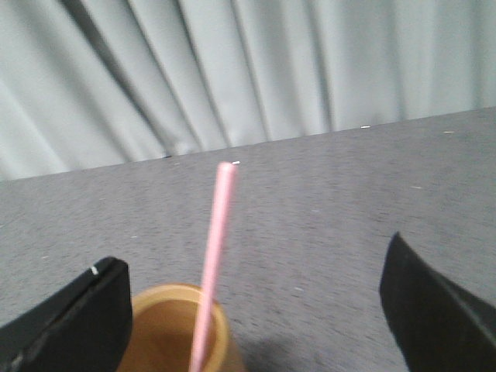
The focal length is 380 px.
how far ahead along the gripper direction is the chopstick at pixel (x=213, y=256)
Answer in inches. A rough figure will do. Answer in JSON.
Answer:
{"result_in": 4}
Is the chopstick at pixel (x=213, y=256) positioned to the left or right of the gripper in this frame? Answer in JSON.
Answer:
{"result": "left"}
